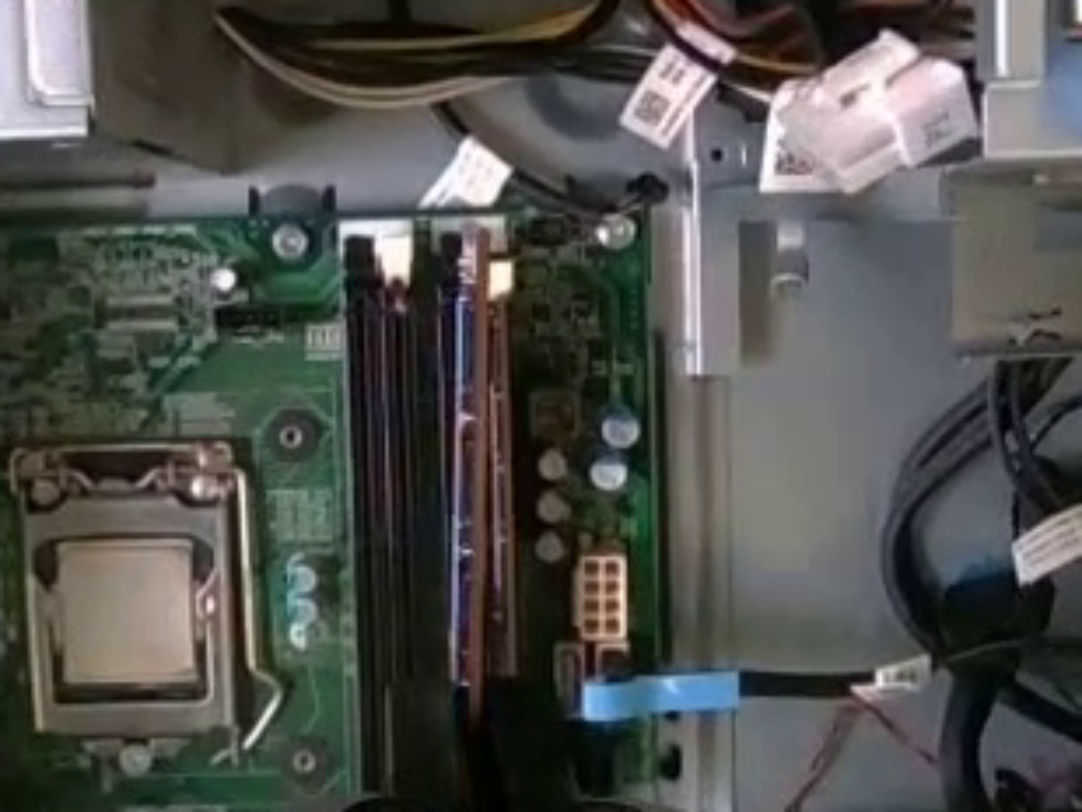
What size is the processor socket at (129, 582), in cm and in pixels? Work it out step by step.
True size ≈ 6.6 cm
Edge pixels: (129, 446), (129, 736)
Size in the image = 736 − 446 = 290 px
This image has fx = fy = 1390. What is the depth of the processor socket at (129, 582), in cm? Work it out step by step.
Depth = focal length × true size ÷ size in the image = 1390 × 6.6 ÷ 290 = 31.6 cm
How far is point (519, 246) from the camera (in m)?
0.306
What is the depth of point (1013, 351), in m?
0.264
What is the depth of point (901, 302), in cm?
32.4
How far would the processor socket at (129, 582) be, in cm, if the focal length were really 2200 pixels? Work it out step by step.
Depth = focal length × true size ÷ size in the image = 2200 × 6.6 ÷ 290 = 50.1 cm
